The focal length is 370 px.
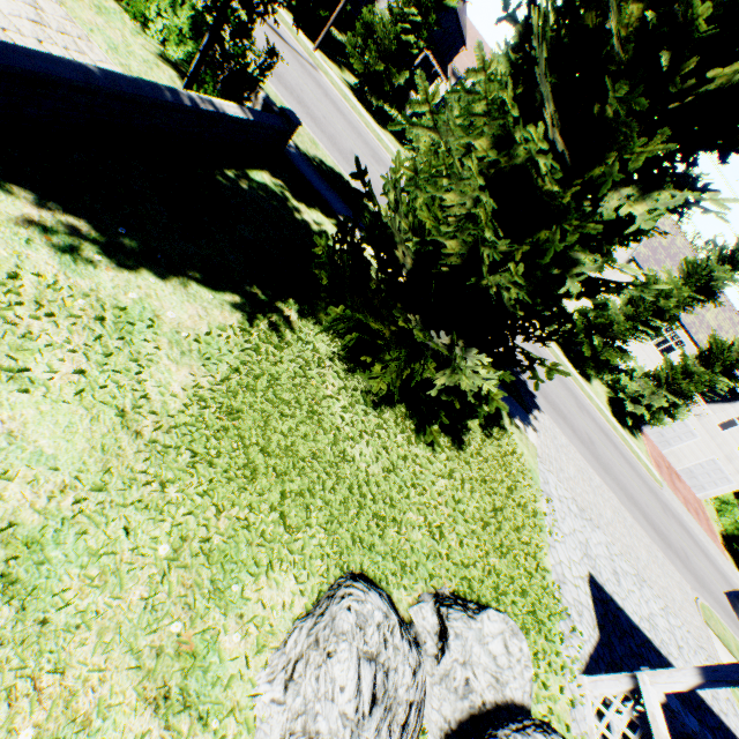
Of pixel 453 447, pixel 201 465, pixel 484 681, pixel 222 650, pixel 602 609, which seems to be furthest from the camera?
pixel 602 609

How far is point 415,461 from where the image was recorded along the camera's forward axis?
6.25 meters

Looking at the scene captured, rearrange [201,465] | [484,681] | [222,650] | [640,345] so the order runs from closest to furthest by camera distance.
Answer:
[222,650] → [201,465] → [484,681] → [640,345]

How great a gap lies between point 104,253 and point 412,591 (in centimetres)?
557

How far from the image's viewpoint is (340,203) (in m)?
10.4

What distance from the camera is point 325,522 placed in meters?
4.36

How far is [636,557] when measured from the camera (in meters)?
12.2

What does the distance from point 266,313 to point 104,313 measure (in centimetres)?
218

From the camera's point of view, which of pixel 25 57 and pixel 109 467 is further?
pixel 25 57

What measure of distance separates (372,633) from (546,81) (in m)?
5.96

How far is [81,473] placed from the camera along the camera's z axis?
300cm

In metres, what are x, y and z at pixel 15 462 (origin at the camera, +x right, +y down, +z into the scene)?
(-2.64, 0.69, 2.75)

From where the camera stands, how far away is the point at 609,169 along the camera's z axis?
3.62 metres

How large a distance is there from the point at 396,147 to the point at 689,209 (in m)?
23.2

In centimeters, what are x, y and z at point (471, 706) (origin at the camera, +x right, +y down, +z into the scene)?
(109, 360, 396)

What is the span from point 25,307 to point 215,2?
240 inches

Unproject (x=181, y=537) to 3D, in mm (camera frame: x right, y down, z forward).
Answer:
(-1640, 1469, 3230)

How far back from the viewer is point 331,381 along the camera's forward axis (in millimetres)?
5941

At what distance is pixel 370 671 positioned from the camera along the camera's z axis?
3180 mm

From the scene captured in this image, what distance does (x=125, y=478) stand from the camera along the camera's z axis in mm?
3158

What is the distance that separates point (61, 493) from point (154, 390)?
1213 mm

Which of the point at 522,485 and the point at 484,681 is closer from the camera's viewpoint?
the point at 484,681

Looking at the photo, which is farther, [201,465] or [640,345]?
[640,345]
